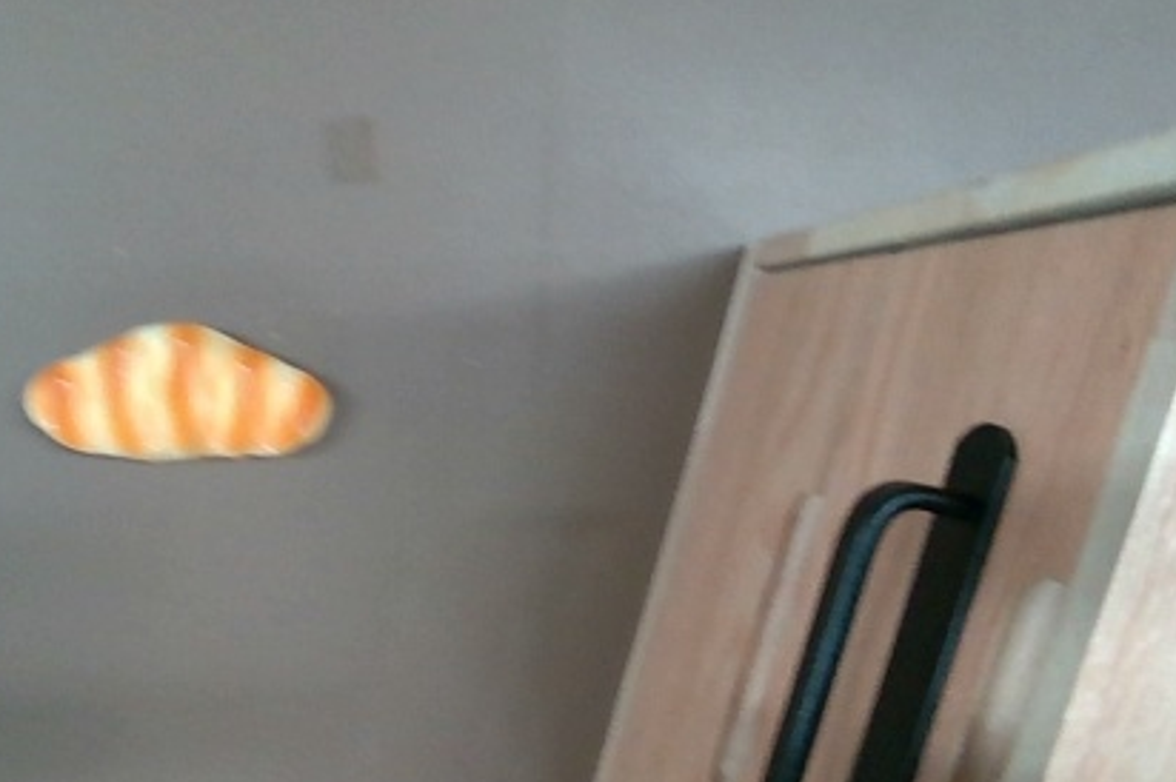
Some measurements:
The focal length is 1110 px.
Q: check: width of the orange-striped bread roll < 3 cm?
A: No
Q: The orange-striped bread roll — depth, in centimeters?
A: ~49.9 cm
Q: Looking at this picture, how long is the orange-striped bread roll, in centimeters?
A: ~13.7 cm
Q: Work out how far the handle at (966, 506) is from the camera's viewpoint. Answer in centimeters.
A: ~30.0 cm
